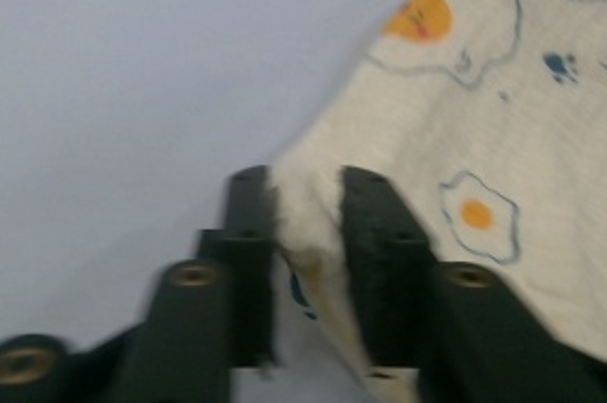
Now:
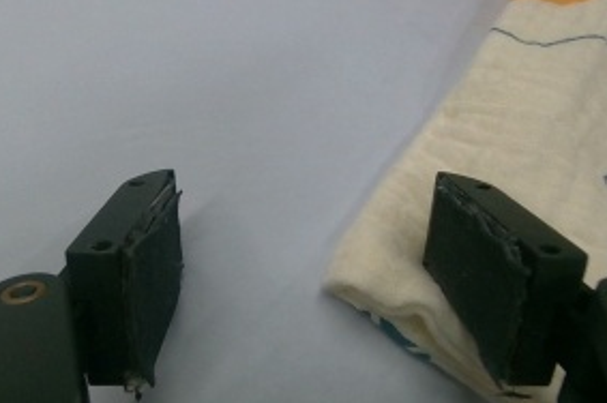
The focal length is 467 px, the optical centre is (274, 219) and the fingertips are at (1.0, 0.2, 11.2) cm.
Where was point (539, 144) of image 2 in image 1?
[394, 154]
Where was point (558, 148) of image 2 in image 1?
[408, 159]
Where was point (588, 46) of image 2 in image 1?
[437, 76]
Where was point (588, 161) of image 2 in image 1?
[428, 172]
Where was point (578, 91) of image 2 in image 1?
[427, 112]
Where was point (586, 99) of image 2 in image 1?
[433, 120]
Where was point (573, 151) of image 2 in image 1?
[418, 162]
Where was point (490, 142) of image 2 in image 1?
[359, 149]
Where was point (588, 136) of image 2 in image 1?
[431, 150]
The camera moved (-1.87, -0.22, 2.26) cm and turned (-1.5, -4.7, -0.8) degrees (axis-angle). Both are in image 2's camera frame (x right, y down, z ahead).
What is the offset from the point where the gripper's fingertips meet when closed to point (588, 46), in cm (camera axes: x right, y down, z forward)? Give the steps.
Match in image 1: (437, 76)
Lens distortion: small
With the camera's turn undone = (437, 76) rotated by (1.5, 4.7, 0.8) degrees = (485, 60)
Shift in x = 485 − 588 = -103 px
Pixels from centre = 485 − 274 = 211 px
Depth = (focal length × move right − pixels from centre × move ahead) / shift = (467 × (-1.87) − 211 × 2.26) / (-103) = (-873.29 − 476.86) / (-103) = -1350.15 / (-103) = 13.1 cm
Right of the camera = (x − centre x) × depth / focal length = (588 − 274) × 13.1 / 467 = 8.8 cm
Down from the camera = (y − centre y) × depth / focal length = (46 − 219) × 13.1 / 467 = -4.9 cm
Offset = (right, down, depth) − fingertips = (8.8, -4.9, 13.1) − (1.0, 0.2, 11.2) = (7.8, -5.1, 1.9) cm
Between the fingers? no
